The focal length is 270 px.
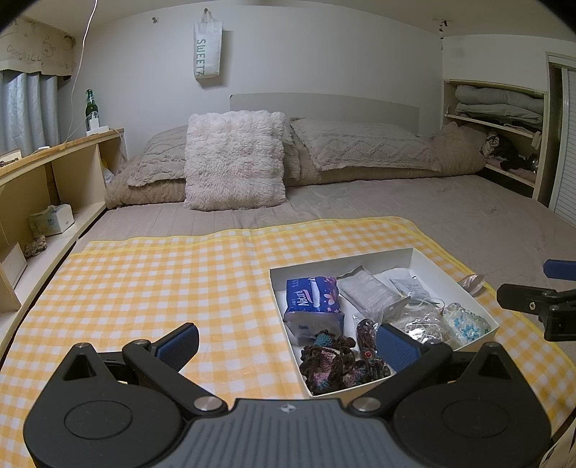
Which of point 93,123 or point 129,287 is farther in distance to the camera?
point 93,123

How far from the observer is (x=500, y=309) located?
40.7 centimetres

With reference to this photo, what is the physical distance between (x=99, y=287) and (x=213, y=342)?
311mm

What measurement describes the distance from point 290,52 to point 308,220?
0.99 metres

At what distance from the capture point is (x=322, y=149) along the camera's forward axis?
1044 millimetres

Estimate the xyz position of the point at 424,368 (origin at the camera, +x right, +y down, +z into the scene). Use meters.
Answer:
(0.044, 0.034, 0.074)

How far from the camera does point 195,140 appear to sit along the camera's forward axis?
2.735 ft

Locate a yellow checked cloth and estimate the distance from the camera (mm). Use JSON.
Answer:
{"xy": [162, 280], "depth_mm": 522}

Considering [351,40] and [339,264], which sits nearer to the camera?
[339,264]

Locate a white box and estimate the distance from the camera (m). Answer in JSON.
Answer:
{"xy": [417, 254], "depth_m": 0.518}

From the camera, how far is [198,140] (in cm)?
83.1

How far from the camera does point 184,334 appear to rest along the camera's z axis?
0.379 ft

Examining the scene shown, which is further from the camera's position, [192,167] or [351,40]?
[351,40]

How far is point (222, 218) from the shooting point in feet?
2.68

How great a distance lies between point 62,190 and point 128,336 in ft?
2.98

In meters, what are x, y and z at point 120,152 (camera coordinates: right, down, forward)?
(-0.826, -0.550, 1.058)

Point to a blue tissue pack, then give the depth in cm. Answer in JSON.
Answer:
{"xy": [312, 298], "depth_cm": 37.4}

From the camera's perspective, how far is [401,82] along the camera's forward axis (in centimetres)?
125.2

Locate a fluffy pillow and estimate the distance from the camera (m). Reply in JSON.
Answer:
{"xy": [234, 160], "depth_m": 0.832}

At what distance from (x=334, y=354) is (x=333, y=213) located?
0.59 metres

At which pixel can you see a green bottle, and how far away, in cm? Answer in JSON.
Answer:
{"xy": [91, 108], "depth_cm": 87.3}

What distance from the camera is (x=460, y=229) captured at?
721mm

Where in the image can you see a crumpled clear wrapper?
[472,283]
